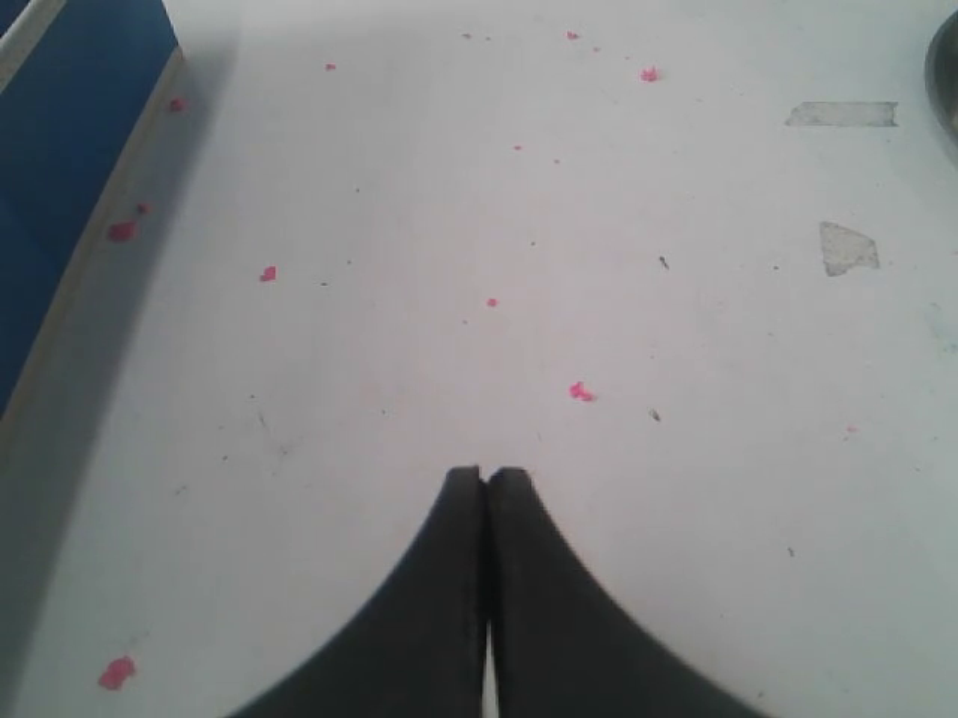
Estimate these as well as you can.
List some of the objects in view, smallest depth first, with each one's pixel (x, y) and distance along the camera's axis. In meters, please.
- gray tape piece: [843, 249]; 0.293 m
- blue box: [77, 77]; 0.310 m
- dark round metal object: [942, 57]; 0.352 m
- gray tape piece: [809, 114]; 0.353 m

